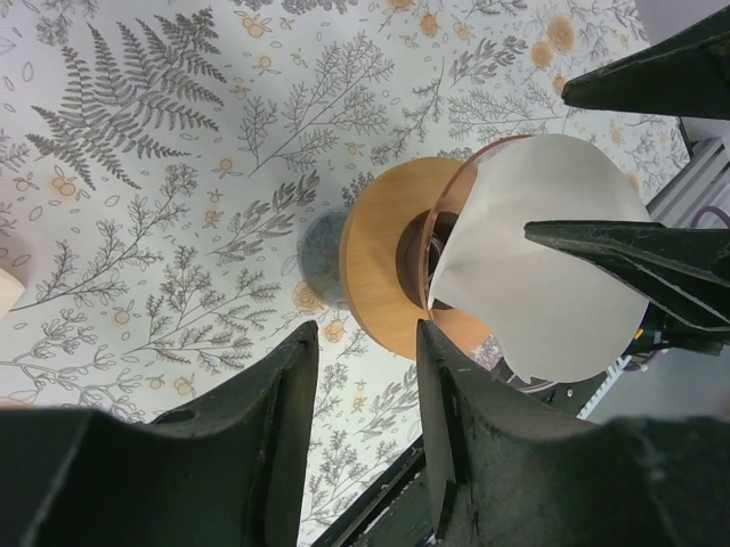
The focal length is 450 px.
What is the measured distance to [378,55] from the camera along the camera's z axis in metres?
0.393

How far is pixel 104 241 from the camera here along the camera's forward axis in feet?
1.012

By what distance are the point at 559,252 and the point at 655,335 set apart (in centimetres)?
41.1

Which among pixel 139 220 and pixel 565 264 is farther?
pixel 139 220

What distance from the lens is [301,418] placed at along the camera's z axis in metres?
0.113

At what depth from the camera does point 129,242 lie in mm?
316

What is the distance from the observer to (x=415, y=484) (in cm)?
42.9

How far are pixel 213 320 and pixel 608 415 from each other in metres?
0.484

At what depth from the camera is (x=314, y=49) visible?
14.46 inches

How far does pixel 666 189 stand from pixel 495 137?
0.296 meters

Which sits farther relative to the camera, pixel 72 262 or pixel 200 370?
pixel 200 370

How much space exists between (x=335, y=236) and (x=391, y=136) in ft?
0.347

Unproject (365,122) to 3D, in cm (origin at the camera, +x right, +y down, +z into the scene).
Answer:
(-0.6, -13.3, 39.1)

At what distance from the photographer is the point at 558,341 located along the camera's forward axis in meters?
0.179

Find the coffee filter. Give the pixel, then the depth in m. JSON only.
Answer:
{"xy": [548, 274], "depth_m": 0.187}

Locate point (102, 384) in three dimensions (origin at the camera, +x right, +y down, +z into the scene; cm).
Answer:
(-19.0, 7.7, 31.2)

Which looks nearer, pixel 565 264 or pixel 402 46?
pixel 565 264

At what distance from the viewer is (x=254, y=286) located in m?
0.356

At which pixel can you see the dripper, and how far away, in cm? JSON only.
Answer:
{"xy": [376, 274], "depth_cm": 24.4}
